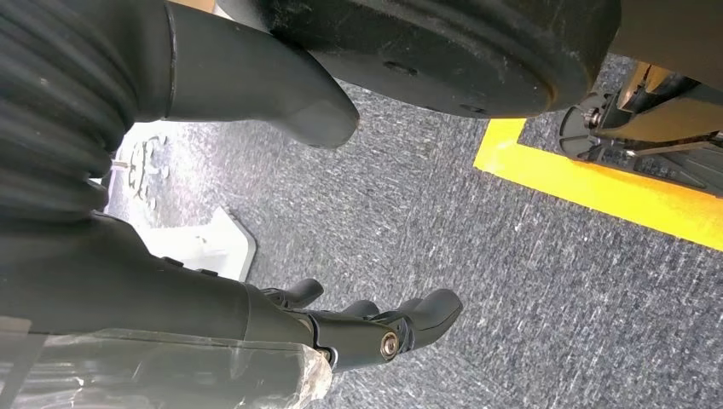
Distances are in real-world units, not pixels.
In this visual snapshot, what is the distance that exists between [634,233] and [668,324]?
104mm

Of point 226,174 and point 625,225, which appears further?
point 226,174

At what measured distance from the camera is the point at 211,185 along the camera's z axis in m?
1.288

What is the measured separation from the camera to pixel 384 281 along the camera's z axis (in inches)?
27.25

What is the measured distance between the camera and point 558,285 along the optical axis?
48.5 centimetres

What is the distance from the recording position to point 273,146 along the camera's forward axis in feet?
3.378

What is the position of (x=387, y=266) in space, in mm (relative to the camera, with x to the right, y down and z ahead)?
(52, 107, 695)

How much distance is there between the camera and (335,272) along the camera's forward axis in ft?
2.591

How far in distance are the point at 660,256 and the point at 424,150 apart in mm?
374

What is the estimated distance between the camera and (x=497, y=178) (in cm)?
56.3

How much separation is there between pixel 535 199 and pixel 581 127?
11.1cm

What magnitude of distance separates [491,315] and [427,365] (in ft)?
0.481

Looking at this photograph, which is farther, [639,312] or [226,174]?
[226,174]

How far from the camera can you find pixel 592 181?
1.552 feet

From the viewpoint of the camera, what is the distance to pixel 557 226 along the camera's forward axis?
1.627ft

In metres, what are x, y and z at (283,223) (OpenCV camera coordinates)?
(-0.198, 0.036, 0.948)

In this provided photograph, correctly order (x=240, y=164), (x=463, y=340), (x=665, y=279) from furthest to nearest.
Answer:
(x=240, y=164), (x=463, y=340), (x=665, y=279)

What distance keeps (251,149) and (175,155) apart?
66.1 cm

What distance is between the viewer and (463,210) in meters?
0.597

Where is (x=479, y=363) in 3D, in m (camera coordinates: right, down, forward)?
(0.178, 0.230, 0.545)

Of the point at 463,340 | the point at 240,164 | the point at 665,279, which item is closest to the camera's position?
the point at 665,279

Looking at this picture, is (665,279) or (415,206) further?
(415,206)

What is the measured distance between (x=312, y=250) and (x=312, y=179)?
17.2 centimetres
